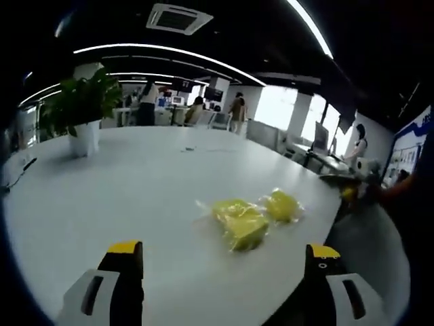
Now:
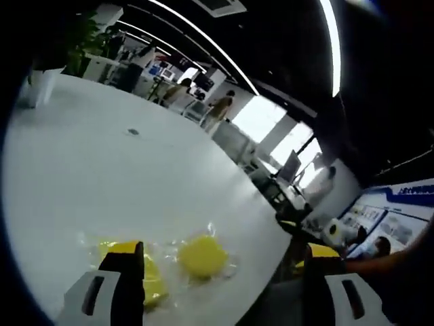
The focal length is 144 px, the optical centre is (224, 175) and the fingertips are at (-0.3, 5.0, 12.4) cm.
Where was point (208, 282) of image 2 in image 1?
[290, 221]
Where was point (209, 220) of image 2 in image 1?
[274, 187]
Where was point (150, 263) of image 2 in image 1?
[252, 209]
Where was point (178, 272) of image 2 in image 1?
[268, 216]
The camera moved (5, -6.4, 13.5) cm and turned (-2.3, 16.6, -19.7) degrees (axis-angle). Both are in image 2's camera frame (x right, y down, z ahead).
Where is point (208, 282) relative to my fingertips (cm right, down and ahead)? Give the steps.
Same point in image 1: (290, 221)
Lens distortion: too large to triangulate
Depth ≈ 20.8 cm
Right of the camera ≈ -2.9 cm
Down from the camera ≈ 19.7 cm
From the fingertips = (right, down, depth) − fingertips = (-2.9, 19.7, 20.8) − (-0.3, 5.0, 12.4) = (-2.6, 14.7, 8.4) cm
Between the fingers? no
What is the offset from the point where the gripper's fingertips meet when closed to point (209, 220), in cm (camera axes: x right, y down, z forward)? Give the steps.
Same point in image 1: (274, 187)
Lens distortion: small
With the camera's turn undone = (274, 187) rotated by (2.3, -16.6, 19.7) degrees = (226, 189)
Disparity in y = 189 − 220 = -31 px
Pixels from centre = 189 − 175 = 14 px
Depth = (focal length × move down − pixels from centre × move ahead) / disparity = (144 × (-6.4) − 14 × 13.5) / (-31) = (-921.6 − 189) / (-31) = -1110.6 / (-31) = 35.8 cm
Right of the camera ≈ -3.9 cm
Down from the camera ≈ 11.7 cm
From the fingertips = (right, down, depth) − fingertips = (-3.9, 11.7, 35.8) − (-0.3, 5.0, 12.4) = (-3.6, 6.7, 23.4) cm
Between the fingers? no
